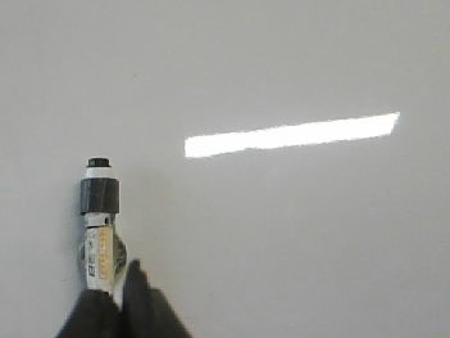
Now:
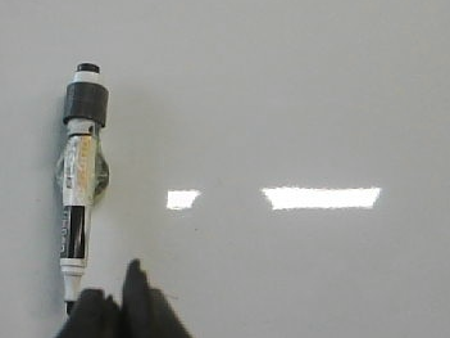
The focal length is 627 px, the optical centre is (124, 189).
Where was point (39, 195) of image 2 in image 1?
[64, 276]
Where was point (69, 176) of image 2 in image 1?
[91, 265]
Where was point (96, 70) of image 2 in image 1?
[106, 163]
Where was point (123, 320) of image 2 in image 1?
on the gripper
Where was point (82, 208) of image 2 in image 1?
[104, 294]
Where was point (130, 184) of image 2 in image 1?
[146, 259]
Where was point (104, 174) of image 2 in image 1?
[122, 255]
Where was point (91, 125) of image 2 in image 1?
[106, 216]
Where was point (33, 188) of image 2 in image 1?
[59, 269]
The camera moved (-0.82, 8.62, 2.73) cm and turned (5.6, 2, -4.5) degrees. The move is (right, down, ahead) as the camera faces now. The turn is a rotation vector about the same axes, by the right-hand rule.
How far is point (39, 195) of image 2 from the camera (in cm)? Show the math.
In image 1: (64, 276)
Lens distortion: small
Without the rotation = (64, 276) rotated by (-5.6, -2, 4.5) degrees = (31, 334)
Disparity in y = 334 - 195 = 139 px
Pixels from centre = 334 - 189 = 145 px
Depth = (focal length × move down - pixels from centre × move ahead) / disparity = (627 × 8.62 - 145 × 2.73) / 139 = (5404.74 - 395.85) / 139 = 5008.89 / 139 = 36.0 cm
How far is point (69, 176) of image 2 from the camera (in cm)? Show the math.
In image 1: (91, 265)
Lens distortion: small
Without the rotation = (91, 265) rotated by (-5.6, -2, 4.5) degrees = (60, 325)
Disparity in y = 325 - 176 = 149 px
Pixels from centre = 325 - 189 = 136 px
Depth = (focal length × move down - pixels from centre × move ahead) / disparity = (627 × 8.62 - 136 × 2.73) / 149 = (5404.74 - 371.28) / 149 = 5033.46 / 149 = 33.8 cm
